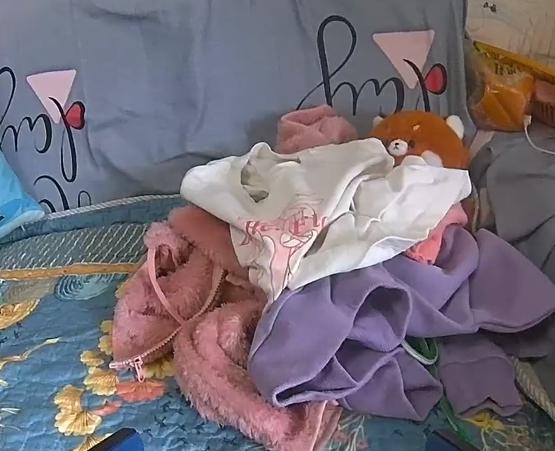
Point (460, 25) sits 715 mm from the camera.
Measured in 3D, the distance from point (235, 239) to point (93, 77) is 479 mm.
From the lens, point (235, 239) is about 477 mm away.
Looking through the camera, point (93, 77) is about 748 mm away.
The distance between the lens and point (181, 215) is 555 mm.
